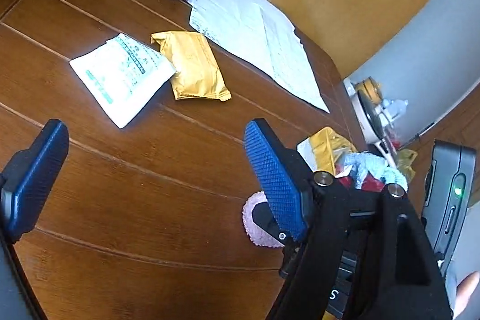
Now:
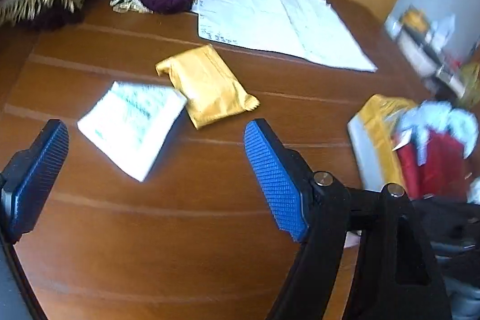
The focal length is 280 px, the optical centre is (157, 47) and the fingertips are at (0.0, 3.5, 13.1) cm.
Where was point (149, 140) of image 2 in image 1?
[137, 94]
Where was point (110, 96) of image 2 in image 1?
[113, 43]
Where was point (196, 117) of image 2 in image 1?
[178, 90]
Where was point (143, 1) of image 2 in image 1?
out of view
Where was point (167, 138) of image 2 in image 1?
[151, 99]
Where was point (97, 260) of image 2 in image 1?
[61, 198]
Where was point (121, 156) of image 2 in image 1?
[109, 100]
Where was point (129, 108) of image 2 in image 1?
[128, 58]
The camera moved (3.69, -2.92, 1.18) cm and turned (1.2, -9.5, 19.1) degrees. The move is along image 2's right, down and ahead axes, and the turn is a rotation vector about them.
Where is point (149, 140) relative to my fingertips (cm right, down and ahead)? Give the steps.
In image 1: (137, 94)
Lens distortion: small
With the camera's turn undone = (137, 94) rotated by (-1.2, 9.5, -19.1) degrees = (200, 97)
Shift in x = 200 - 149 = 51 px
Pixels from centre = 200 - 157 = 43 px
Depth = (focal length × move right - pixels from centre × move ahead) / shift = (280 × 3.69 - 43 × 1.18) / 51 = (1033.2 - 50.74) / 51 = 982.46 / 51 = 19.3 cm
Right of the camera ≈ -0.6 cm
Down from the camera ≈ 6.6 cm
Offset = (right, down, depth) - fingertips = (-0.6, 6.6, 19.3) - (0.0, 3.5, 13.1) = (-0.6, 3.1, 6.2) cm
Between the fingers? no
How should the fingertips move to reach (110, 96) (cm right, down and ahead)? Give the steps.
In image 1: (113, 43)
Lens distortion: small
With the camera's turn undone = (113, 43) rotated by (-1.2, 9.5, -19.1) degrees = (161, 56)
Shift in x = 161 - 110 = 51 px
Pixels from centre = 161 - 157 = 4 px
Depth = (focal length × move right - pixels from centre × move ahead) / shift = (280 × 3.69 - 4 × 1.18) / 51 = (1033.2 - 4.72) / 51 = 1028.48 / 51 = 20.2 cm
Right of the camera = (x - centre x) × depth / focal length = (110 - 157) × 20.2 / 280 = -3.4 cm
Down from the camera = (y - centre y) × depth / focal length = (96 - 47) × 20.2 / 280 = 3.5 cm
Offset = (right, down, depth) - fingertips = (-3.4, 3.5, 20.2) - (0.0, 3.5, 13.1) = (-3.4, 0.0, 7.1) cm
Between the fingers? no
